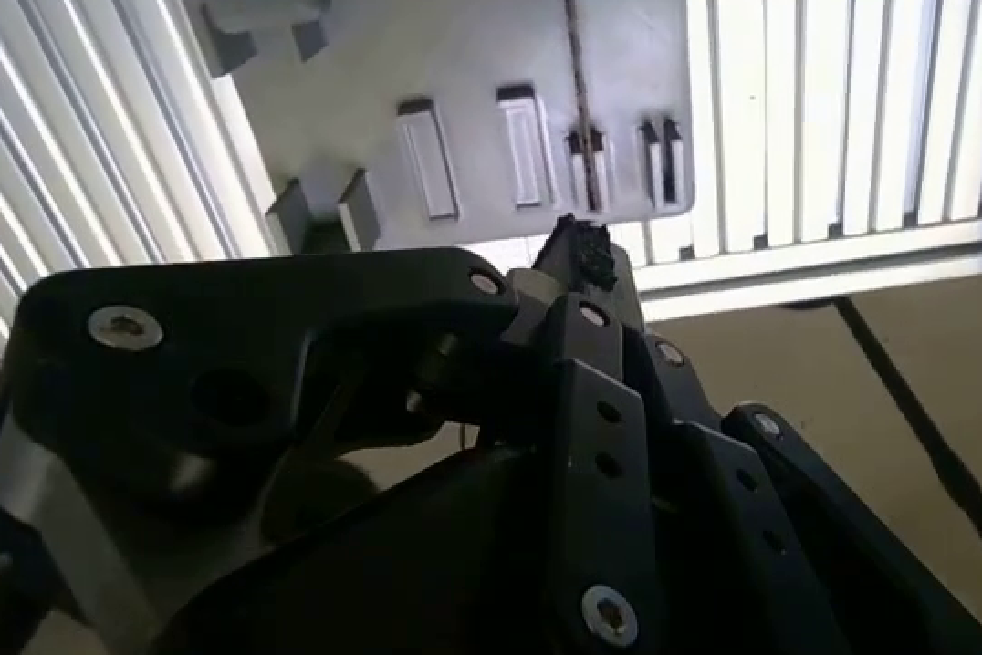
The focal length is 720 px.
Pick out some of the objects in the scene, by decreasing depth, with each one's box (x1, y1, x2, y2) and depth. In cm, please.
- gray plastic block: [340, 170, 380, 252], 33.5 cm
- gray plastic block: [266, 181, 314, 254], 33.5 cm

